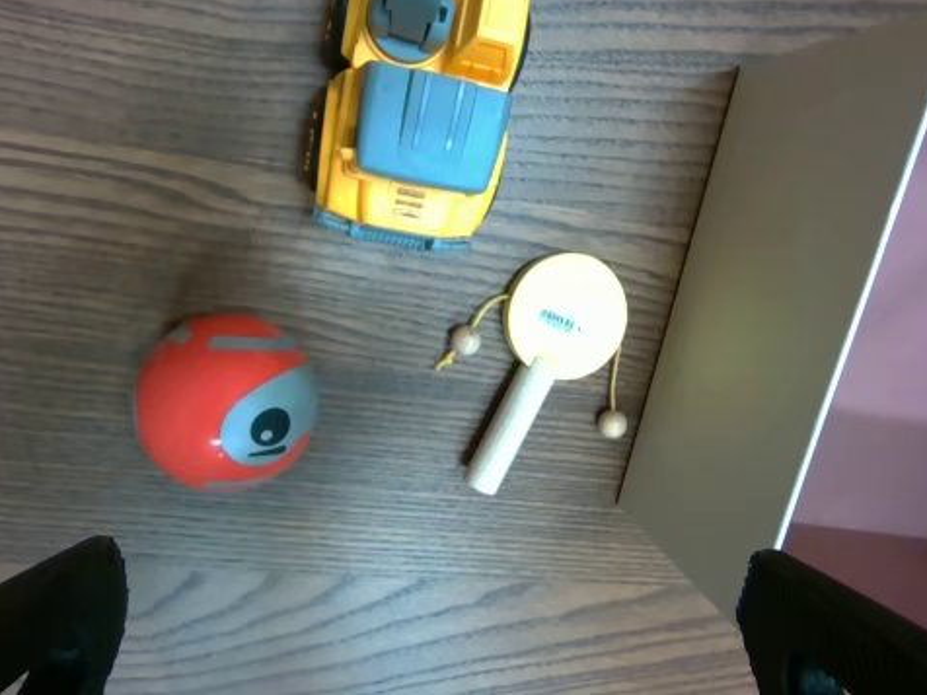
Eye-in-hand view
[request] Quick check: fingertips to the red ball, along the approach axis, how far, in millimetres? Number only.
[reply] 90
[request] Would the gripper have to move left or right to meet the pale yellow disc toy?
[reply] right
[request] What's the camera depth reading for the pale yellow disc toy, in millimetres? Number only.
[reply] 248
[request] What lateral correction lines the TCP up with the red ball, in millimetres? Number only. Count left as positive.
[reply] +62
